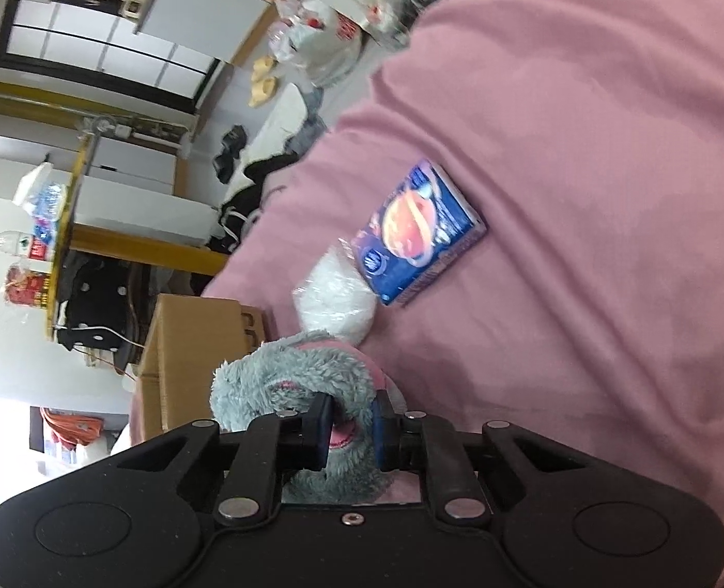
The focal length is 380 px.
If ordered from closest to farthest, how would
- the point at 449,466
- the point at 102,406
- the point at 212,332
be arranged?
the point at 449,466 → the point at 212,332 → the point at 102,406

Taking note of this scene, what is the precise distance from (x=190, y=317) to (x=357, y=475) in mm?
213

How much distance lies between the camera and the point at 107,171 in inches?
80.65

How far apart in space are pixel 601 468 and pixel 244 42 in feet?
8.181

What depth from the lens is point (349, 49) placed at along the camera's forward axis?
3.383ft

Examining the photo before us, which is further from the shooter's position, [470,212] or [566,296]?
[470,212]

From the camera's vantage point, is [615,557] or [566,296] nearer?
[615,557]

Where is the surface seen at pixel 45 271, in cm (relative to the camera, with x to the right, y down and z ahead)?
(-81.3, -6.5, 74.3)

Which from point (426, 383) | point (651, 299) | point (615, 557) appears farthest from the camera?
point (426, 383)

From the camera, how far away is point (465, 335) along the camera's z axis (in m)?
0.185

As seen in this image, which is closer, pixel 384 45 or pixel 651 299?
pixel 651 299

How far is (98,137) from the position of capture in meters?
2.100

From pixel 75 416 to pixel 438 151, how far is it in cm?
230.0

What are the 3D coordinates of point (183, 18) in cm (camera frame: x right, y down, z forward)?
(-99.4, -157.8, 159.2)

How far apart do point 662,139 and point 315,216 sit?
0.242 metres

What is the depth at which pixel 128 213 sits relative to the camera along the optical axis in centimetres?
140.5

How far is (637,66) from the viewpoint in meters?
0.111

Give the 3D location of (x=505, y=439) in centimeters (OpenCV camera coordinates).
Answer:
(3.4, 3.4, 8.1)

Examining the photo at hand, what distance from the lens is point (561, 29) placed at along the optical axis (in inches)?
5.42

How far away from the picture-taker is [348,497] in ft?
0.446

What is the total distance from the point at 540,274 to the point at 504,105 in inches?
3.57

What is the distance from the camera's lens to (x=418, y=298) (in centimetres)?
21.0

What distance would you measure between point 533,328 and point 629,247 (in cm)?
5.6
